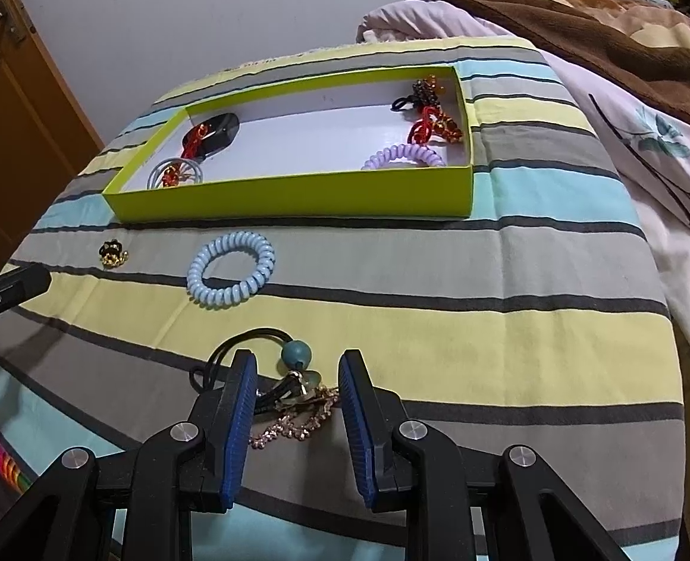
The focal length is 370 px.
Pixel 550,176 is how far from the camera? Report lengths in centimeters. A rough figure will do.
About 20 centimeters.
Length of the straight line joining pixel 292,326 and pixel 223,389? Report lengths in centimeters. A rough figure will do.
About 8 centimeters.
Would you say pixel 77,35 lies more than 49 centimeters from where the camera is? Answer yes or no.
Yes.
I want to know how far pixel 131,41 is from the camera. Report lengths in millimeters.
About 955 millimeters.
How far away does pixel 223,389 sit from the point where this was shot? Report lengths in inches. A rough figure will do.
About 4 inches.
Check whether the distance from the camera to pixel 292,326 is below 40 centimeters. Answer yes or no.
Yes.
